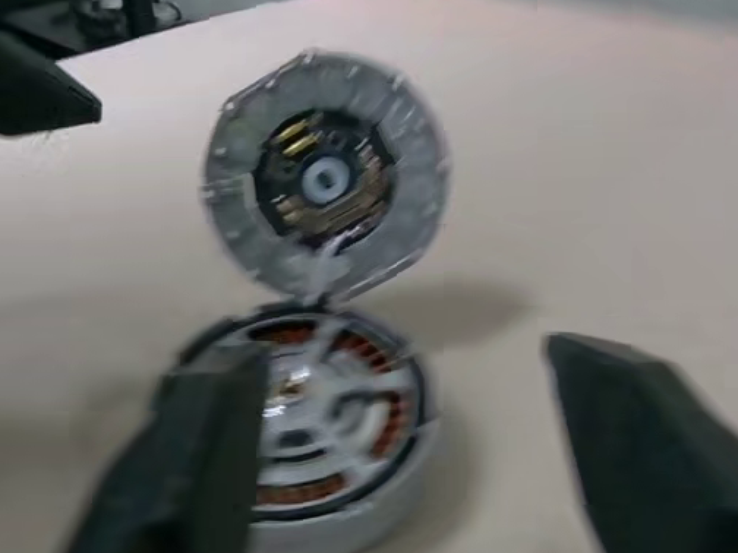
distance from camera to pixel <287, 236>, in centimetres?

Estimated at 21.1 cm.

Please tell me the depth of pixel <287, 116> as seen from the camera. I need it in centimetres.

About 20.8 cm.

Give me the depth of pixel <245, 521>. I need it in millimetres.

It's 80 mm away.

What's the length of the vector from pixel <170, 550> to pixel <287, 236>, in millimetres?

I get 155 mm.

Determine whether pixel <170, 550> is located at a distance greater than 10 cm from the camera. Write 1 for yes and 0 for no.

0

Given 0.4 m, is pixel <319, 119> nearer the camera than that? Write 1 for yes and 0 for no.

1

